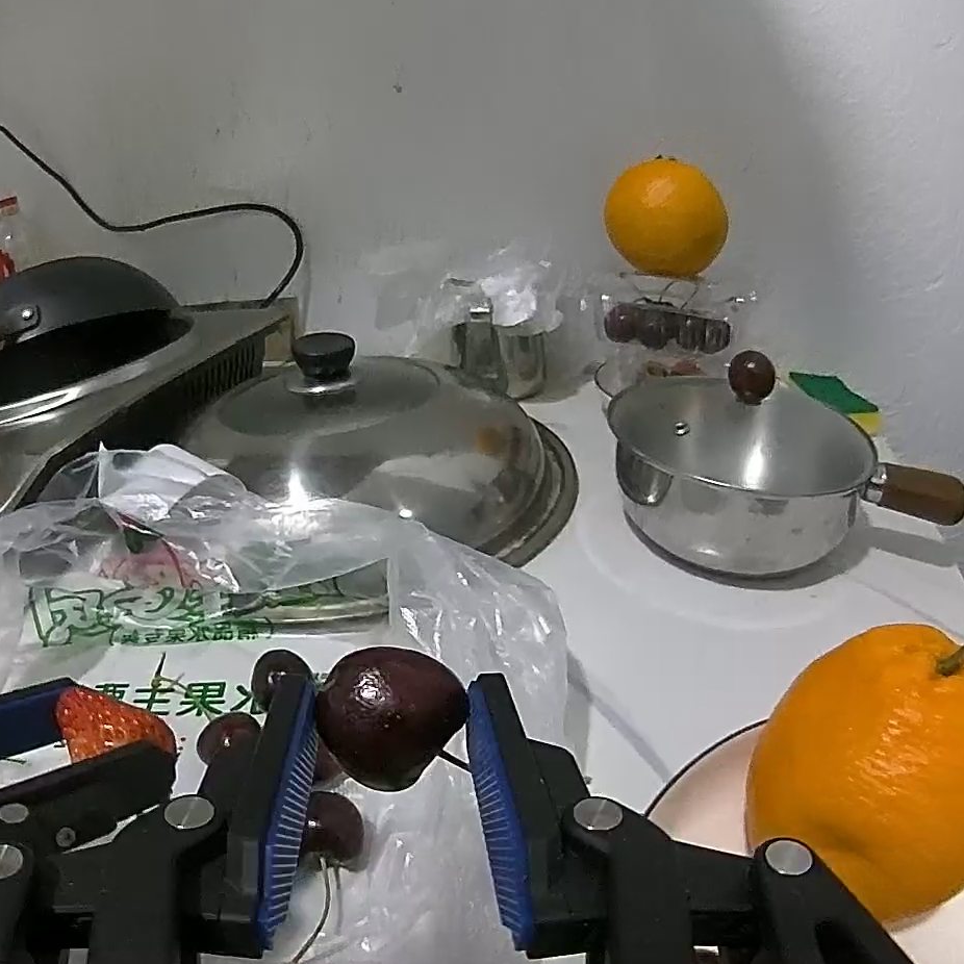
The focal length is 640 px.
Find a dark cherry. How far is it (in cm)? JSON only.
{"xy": [389, 718], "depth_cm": 11.1}
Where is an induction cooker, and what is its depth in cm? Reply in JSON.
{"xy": [56, 406], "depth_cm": 43.6}
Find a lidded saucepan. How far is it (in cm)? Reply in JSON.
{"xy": [743, 489], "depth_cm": 27.7}
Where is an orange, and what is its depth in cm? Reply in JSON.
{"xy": [665, 219], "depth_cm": 37.8}
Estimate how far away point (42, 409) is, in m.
0.430
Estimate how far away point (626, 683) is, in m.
0.268
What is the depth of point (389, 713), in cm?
11.2
